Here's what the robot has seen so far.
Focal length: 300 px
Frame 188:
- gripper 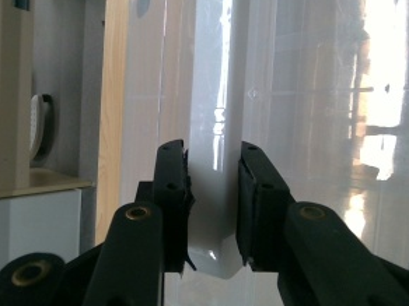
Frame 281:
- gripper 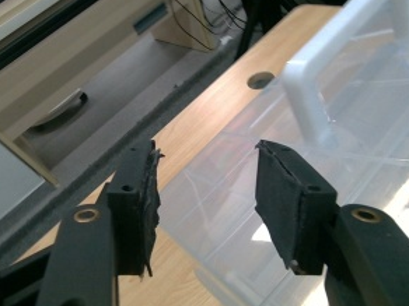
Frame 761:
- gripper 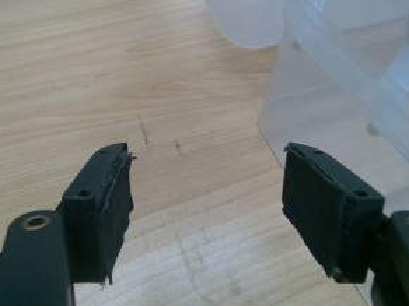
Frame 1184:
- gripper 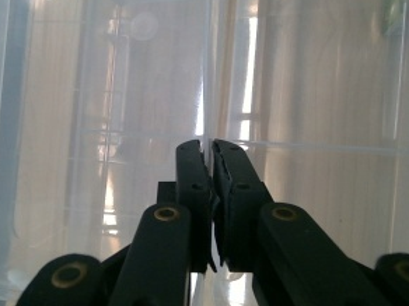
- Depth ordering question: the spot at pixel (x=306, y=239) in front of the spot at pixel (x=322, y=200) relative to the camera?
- yes
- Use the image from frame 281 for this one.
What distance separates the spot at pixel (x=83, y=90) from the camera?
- ~196.6 cm
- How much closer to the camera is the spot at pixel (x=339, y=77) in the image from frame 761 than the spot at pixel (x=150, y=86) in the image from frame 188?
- 27.9 cm
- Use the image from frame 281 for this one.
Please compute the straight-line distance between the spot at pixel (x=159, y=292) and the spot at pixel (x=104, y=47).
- ~127.2 cm
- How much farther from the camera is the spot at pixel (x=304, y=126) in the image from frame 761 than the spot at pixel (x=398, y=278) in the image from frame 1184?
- 12.4 cm
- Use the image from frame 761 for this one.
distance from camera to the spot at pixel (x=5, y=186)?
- ~19.2 cm
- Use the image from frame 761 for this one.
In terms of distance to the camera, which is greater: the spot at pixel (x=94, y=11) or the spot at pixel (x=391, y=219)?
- the spot at pixel (x=94, y=11)
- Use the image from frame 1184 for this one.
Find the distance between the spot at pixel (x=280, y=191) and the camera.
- ~26.1 cm
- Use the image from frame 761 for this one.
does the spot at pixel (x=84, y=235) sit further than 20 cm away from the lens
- no
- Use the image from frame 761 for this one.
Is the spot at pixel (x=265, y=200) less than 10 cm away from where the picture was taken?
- no
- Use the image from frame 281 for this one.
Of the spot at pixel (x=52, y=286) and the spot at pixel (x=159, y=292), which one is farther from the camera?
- the spot at pixel (x=159, y=292)
